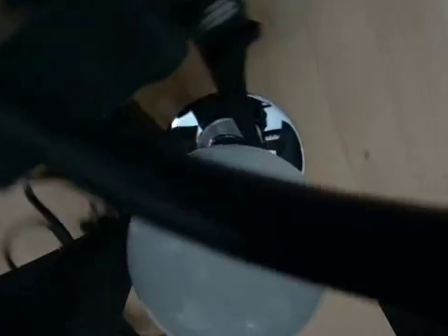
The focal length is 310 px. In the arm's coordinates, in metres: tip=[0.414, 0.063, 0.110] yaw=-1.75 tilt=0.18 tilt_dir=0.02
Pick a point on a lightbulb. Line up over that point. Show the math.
Lightbulb: at (216, 270)
Going straight down, the gripper lands at: (237, 165)
Error right in the image ~ -0.010 m
Error up in the image ~ -0.006 m
Image right, in the arm's axes = (cos(yaw), sin(yaw)) = (cos(-1.75), sin(-1.75)) = (-0.178, -0.984)
Image up, in the arm's axes = (-sin(yaw), cos(yaw)) = (0.984, -0.178)
Move = error right * image right + error up * image up = -0.010 * (-0.178, -0.984) + (-0.006) * (0.984, -0.178) = (-0.004, 0.011) m
Target = tip + move = (0.414, 0.063) + (-0.004, 0.011) = (0.410, 0.074) m
Distance to move = sqrt((-0.004)**2 + 0.011**2) = 0.012 m
Lined up before moving (within 0.02 m)? 0.012 < 0.02, so yes
